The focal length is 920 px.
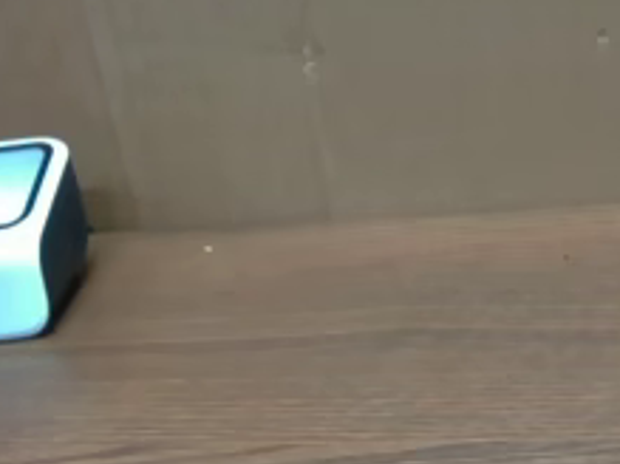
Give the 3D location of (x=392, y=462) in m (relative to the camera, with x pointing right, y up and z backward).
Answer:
(0.037, -0.101, -0.399)

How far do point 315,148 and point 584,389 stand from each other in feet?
0.931

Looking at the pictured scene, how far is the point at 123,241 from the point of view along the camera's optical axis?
68.3 centimetres

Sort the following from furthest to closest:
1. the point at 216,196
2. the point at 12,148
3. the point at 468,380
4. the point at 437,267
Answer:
the point at 216,196 → the point at 12,148 → the point at 437,267 → the point at 468,380

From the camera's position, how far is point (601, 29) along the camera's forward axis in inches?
21.97

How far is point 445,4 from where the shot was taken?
576 mm

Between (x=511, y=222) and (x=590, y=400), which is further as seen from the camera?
(x=511, y=222)

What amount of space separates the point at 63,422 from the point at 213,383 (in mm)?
76

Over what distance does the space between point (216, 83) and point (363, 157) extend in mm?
112

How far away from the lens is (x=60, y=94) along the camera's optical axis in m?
0.674

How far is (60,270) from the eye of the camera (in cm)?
59.2

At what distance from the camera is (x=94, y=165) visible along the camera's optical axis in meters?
0.691

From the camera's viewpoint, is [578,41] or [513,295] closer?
[513,295]

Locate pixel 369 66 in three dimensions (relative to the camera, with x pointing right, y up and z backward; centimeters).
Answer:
(4.1, 10.9, -60.6)

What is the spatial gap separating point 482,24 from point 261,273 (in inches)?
8.35

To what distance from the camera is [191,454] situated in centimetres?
43.3

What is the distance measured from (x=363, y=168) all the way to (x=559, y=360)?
0.774 ft

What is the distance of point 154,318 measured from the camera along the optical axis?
0.565 m

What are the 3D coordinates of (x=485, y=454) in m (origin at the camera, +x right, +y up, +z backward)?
(0.077, -0.097, -0.393)

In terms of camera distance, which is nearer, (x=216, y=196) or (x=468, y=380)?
(x=468, y=380)

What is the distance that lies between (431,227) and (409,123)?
7.2cm

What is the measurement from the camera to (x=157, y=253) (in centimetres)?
65.6

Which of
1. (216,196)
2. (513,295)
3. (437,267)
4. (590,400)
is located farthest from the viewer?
(216,196)
